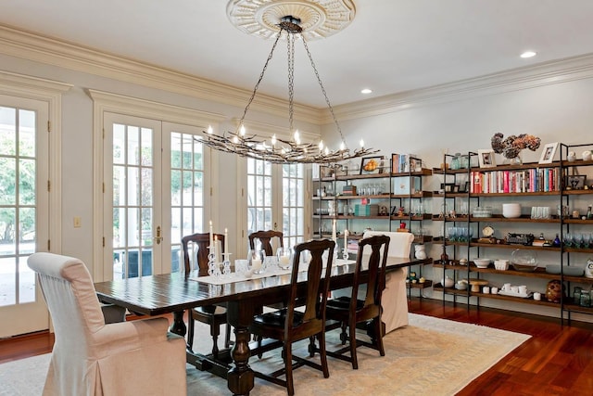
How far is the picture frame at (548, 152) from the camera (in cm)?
474.2
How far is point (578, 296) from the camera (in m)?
4.57
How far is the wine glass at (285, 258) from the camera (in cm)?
371.7
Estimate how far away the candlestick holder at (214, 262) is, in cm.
336.9
